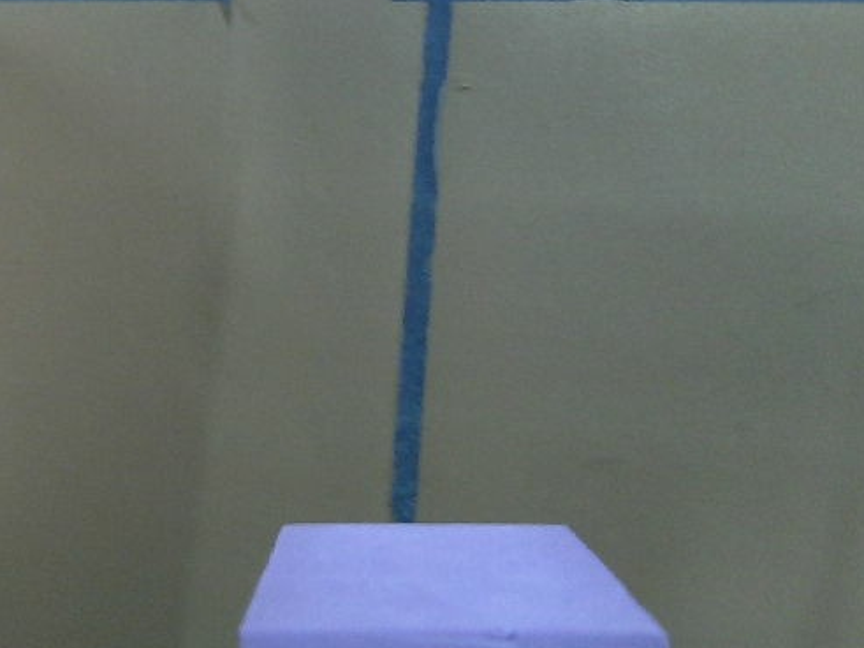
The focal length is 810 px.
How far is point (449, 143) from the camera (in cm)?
30.3
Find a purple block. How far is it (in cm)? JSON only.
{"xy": [453, 634], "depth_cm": 9.9}
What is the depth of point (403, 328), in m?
0.304
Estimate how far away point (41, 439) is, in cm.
32.8
